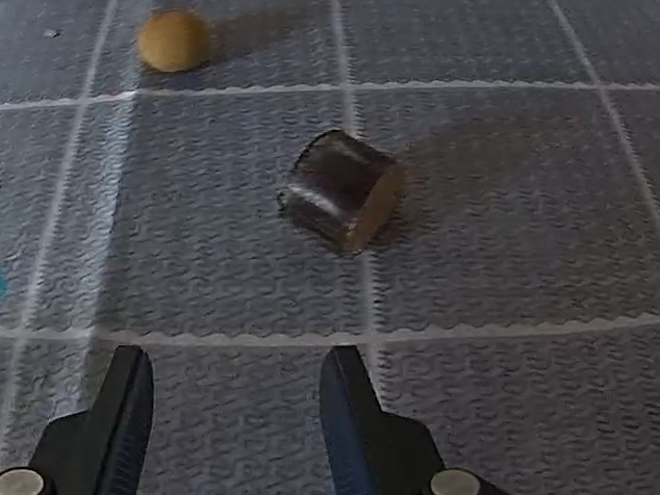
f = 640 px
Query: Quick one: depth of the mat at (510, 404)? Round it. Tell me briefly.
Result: 6 inches from the camera.
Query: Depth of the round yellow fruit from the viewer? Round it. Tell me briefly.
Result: 10 inches.
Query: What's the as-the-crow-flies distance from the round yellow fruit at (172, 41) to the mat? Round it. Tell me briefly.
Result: About 7 inches apart.
